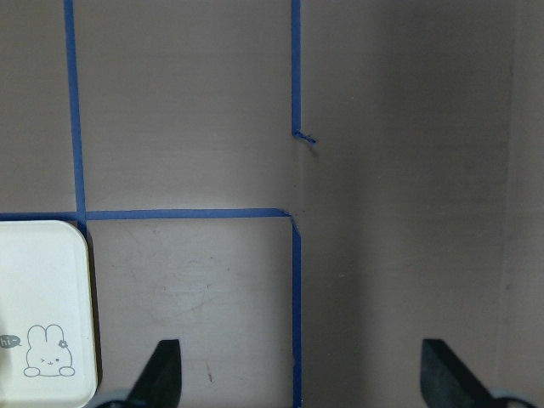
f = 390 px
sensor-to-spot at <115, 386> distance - 0.46 metres.
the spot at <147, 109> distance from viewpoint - 0.43 metres.
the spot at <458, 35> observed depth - 0.43 metres.
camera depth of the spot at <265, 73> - 0.43 metres.
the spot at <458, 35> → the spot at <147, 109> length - 0.35 metres.
